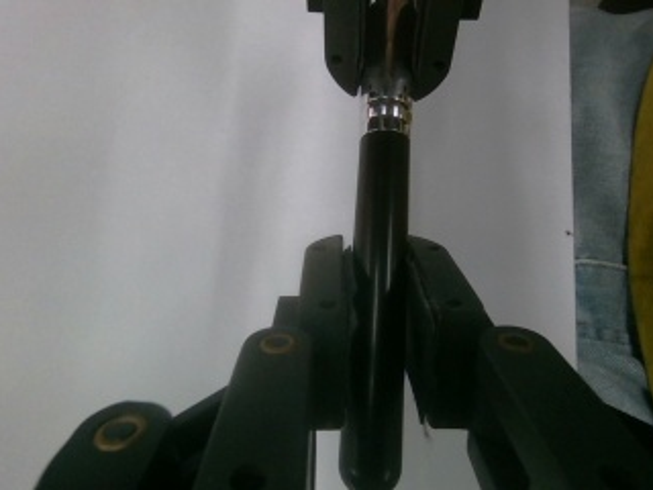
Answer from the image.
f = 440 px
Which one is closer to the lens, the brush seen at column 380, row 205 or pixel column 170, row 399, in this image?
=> brush seen at column 380, row 205
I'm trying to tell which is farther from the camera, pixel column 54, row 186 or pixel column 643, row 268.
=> pixel column 643, row 268
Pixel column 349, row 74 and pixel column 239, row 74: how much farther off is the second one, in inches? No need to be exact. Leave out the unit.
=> 4
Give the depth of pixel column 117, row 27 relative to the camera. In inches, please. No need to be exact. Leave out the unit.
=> 7
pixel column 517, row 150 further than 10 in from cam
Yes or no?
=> No
